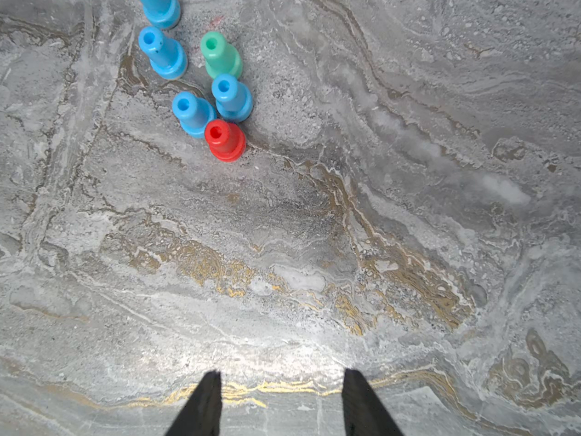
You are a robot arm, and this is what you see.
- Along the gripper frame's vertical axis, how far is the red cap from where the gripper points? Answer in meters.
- Aligning the fingers with the red cap, as seen in the wrist camera, takes a vertical move of 0.039 m up.
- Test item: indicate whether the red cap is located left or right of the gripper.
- The red cap is positioned to the gripper's left.
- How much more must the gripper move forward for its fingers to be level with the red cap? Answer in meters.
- In the pointing direction, the distance still to close between the jaws and the red cap is 0.136 m.
